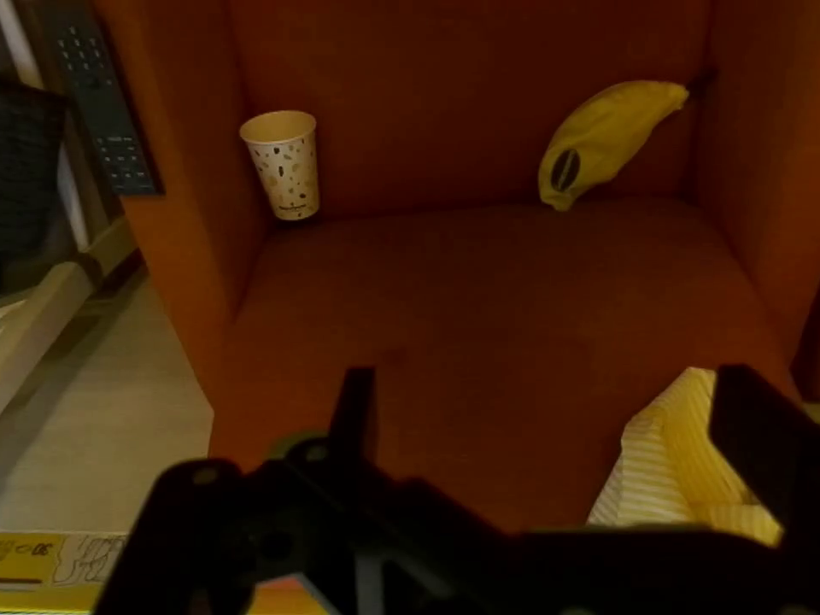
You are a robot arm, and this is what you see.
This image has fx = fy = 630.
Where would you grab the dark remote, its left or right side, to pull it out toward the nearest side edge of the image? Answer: left
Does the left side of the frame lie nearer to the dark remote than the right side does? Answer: yes
